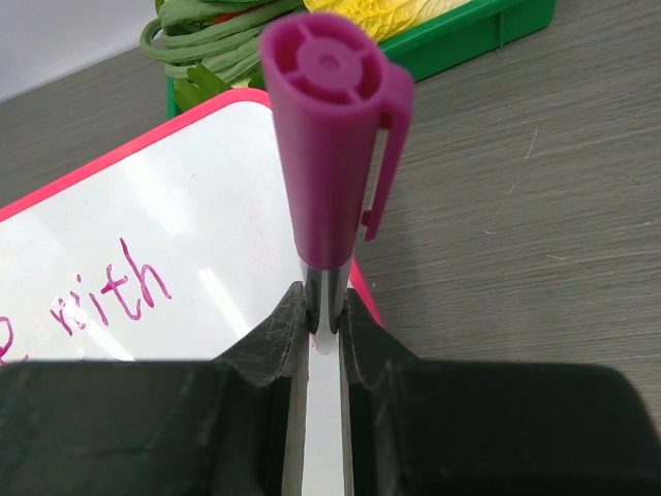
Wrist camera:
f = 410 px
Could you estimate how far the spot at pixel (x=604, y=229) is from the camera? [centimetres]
26.9 cm.
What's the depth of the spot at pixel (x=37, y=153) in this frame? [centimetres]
56.8 cm.
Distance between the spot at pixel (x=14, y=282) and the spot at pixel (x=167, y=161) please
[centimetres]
11.5 cm.
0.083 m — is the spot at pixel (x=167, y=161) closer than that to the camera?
No.
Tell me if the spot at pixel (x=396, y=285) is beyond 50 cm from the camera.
No.
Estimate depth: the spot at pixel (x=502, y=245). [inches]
11.4 in.
